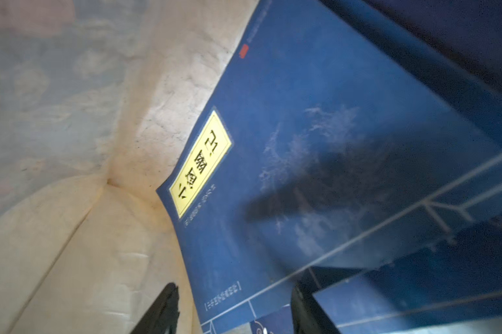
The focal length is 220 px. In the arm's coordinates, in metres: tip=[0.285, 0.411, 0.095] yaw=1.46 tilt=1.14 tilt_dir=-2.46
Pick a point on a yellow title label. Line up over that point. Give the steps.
Yellow title label: pixel (213, 142)
Spot straight below the gripper: (277, 286)
Offset right in the picture ≈ -0.038 m
Offset up in the picture ≈ 0.078 m
Picture right, in the arm's axes = (cos(yaw), sin(yaw)) = (cos(1.46), sin(1.46)) = (0.111, 0.994)
Picture up, in the arm's axes = (-sin(yaw), cos(yaw)) = (-0.994, 0.111)
Move = offset right × picture right + offset up × picture up = -0.038 × (0.111, 0.994) + 0.078 × (-0.994, 0.111) = (-0.082, -0.029) m
New position = tip + move = (0.285, 0.411) + (-0.082, -0.029) = (0.203, 0.382) m
Distance to move = √((-0.082)² + (-0.029)²) = 0.087 m
Lined up before the move (within 0.02 m)? 0.087 ≥ 0.02, so no
